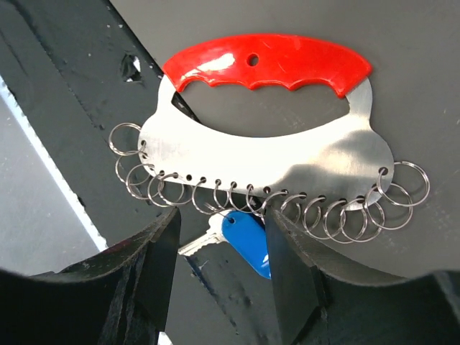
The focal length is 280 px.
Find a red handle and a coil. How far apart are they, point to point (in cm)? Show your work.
Red handle: pixel (254, 60), depth: about 15.4 cm
Coil: pixel (338, 235), depth: about 15.1 cm
Difference across the image: about 10.5 cm
Depth difference = 15.4 - 15.1 = 0.3 cm
Straight-line distance = sqrt(difference across the image^2 + depth difference^2) = sqrt(10.5^2 + 0.3^2) = 10.5 cm
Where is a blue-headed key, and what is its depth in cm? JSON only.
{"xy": [232, 226], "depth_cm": 16.2}
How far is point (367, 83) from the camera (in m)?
0.136
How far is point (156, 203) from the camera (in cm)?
18.8
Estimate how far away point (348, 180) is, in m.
0.145
